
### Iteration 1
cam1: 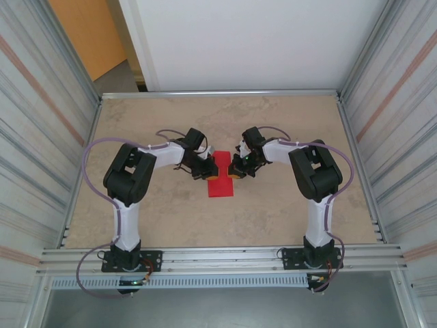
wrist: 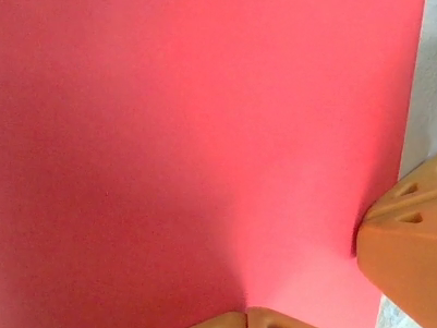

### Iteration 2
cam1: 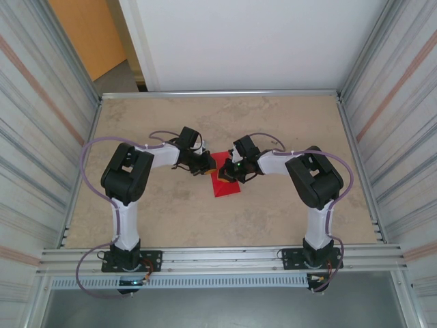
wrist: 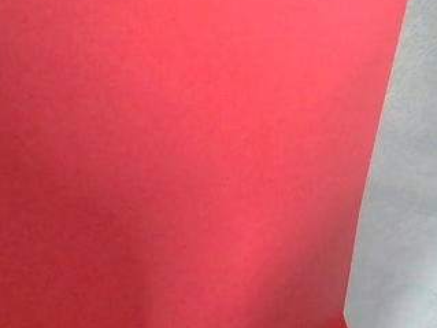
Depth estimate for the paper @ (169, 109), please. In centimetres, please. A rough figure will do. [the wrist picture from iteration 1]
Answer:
6
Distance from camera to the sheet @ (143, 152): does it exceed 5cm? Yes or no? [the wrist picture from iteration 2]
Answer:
Yes.
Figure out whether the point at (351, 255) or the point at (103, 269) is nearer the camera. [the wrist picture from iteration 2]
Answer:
point at (103, 269)
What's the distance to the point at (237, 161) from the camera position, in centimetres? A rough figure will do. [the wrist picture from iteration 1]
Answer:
7
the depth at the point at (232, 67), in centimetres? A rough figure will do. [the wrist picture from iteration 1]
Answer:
7
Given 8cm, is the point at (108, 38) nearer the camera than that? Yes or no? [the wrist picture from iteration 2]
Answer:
Yes.
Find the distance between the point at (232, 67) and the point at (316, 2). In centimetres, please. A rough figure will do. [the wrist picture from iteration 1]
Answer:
2
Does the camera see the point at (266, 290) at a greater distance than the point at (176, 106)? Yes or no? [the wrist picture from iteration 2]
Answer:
Yes.
